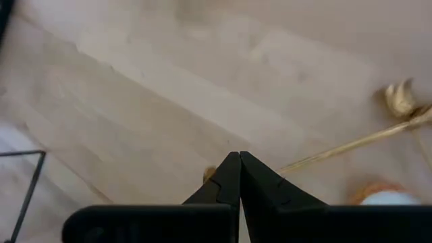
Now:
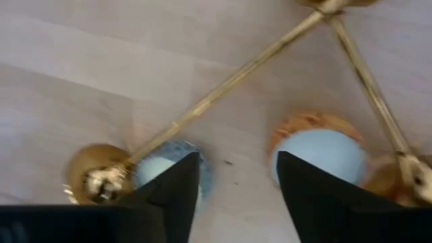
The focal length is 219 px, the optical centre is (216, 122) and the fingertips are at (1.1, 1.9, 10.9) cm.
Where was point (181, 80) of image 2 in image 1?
[293, 141]
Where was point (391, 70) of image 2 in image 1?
out of view
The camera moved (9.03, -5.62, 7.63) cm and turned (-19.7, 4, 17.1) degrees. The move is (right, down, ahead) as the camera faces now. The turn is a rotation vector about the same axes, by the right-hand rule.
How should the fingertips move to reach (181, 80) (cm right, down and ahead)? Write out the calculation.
Same point in image 1: (293, 141)
Lens distortion: small
With the camera's turn undone = (293, 141) rotated by (19.7, -4, -17.1) degrees = (270, 44)
Disparity in x = 270 - 181 = 89 px
Pixels from centre = 270 - 216 = 54 px
Depth = (focal length * move right - pixels from centre * move ahead) / disparity = (219 * 9.03 - 54 * 7.63) / 89 = (1977.57 - 412.02) / 89 = 1565.55 / 89 = 17.6 cm
Right of the camera = (x - centre x) * depth / focal length = (181 - 216) * 17.6 / 219 = -2.8 cm
Down from the camera = (y - centre y) * depth / focal length = (80 - 122) * 17.6 / 219 = -3.4 cm
From the fingertips = (right, down, depth) - fingertips = (-2.8, -3.4, 17.6) - (1.1, 1.9, 10.9) = (-3.9, -5.3, 6.7) cm
If I closed now, would that point be between the fingertips? no
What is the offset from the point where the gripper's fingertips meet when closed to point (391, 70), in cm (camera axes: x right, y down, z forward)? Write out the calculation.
Same point in image 1: out of view, so can't triangulate
Depth by eye ~ 13.5 cm
Right of the camera = (x - centre x) * depth / focal length = (391 - 216) * 13.5 / 219 = 10.8 cm
Down from the camera = (y - centre y) * depth / focal length = (70 - 122) * 13.5 / 219 = -3.2 cm
From the fingertips = (right, down, depth) - fingertips = (10.8, -3.2, 13.5) - (1.1, 1.9, 10.9) = (9.7, -5.1, 2.6) cm
If I closed now, would that point be between the fingertips? no
